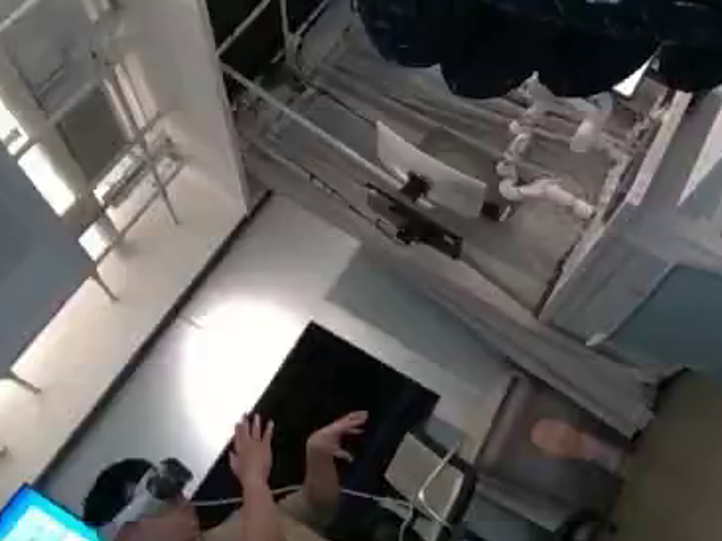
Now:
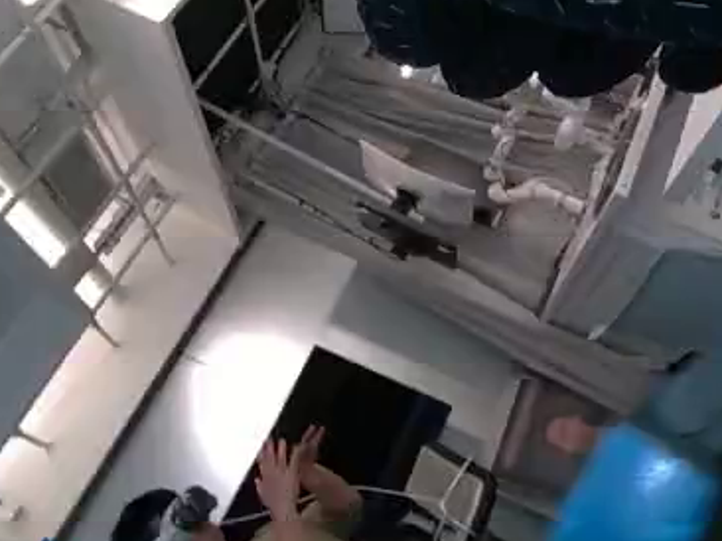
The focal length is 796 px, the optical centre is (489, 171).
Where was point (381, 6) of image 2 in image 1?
on the gripper
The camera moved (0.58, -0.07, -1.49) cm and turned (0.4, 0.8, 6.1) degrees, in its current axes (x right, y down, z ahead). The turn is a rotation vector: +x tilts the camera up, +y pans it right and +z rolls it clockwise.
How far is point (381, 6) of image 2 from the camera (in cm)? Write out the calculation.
Same point in image 1: it moves with the camera, so can't triangulate
Estimated depth ≈ 11.4 cm
